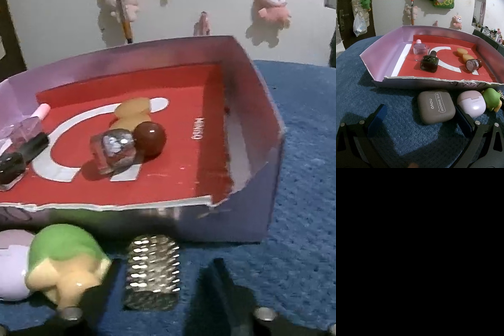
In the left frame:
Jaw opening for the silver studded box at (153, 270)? 0.9 inches
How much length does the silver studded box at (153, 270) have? 1.4 inches
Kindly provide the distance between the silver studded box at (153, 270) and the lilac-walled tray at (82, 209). 1.7 inches
